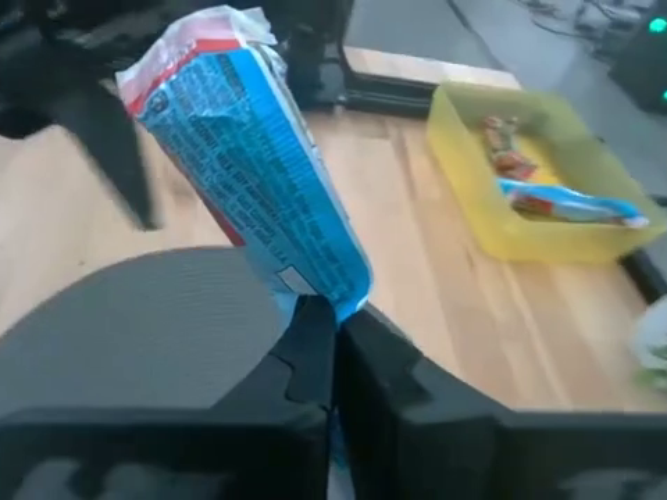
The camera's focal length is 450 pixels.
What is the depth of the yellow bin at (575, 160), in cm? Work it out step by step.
Physical span ≈ 28.3 cm
Edge pixels: (443, 83), (601, 262)
Span in the image = √((601 − 443)² + (262 − 83)²) = 239 px
Depth = focal length × physical span ÷ span in the image = 450 × 28.3 ÷ 239 = 53.3 cm
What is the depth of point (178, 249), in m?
0.409
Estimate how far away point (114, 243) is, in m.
0.405
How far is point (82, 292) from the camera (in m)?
0.363
